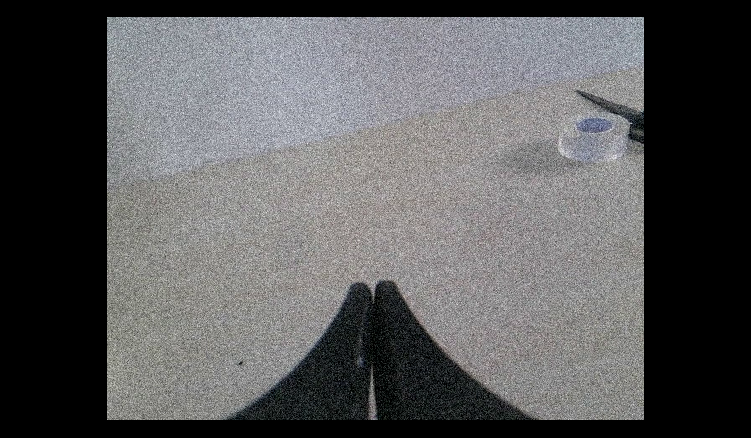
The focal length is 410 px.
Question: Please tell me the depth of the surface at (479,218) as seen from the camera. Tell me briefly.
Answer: Roughly 425 mm.

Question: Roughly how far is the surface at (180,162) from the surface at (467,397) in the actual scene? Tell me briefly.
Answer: Best guess: 706 mm.

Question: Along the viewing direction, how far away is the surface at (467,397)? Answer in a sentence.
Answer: I'd say 65 mm.

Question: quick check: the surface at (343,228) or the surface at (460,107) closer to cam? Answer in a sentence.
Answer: Pretty sure it's the surface at (343,228).

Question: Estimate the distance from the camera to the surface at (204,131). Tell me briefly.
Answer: Looks like 655 mm.

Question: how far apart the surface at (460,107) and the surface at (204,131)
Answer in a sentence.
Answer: I get 408 mm.

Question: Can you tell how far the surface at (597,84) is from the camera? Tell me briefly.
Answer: Roughly 632 mm.

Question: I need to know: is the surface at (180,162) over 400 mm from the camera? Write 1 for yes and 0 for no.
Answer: 1

